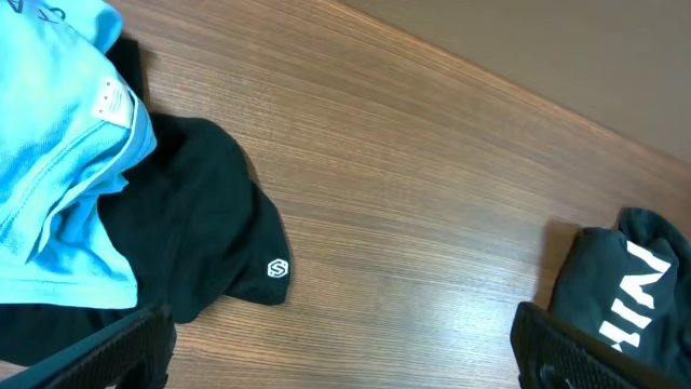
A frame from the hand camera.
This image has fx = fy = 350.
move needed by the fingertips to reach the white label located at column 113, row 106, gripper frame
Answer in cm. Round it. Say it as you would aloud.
Fifteen centimetres to the left / three centimetres up / fifteen centimetres forward
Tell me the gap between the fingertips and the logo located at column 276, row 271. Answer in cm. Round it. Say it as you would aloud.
Twenty-three centimetres
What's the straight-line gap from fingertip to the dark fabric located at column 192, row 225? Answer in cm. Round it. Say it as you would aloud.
Twenty-two centimetres
